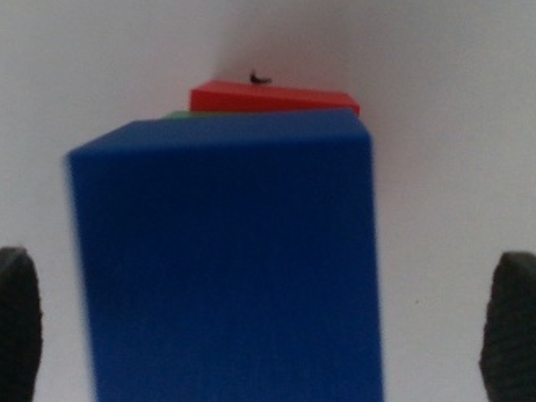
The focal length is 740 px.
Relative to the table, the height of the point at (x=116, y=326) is 4.9 inches.
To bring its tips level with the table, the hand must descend 5.7 inches.
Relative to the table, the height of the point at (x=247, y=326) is 4.9 inches.
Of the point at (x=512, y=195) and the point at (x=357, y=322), the point at (x=357, y=322) is higher.
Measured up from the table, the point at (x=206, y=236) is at 4.9 inches.
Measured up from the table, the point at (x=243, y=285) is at 4.9 inches.
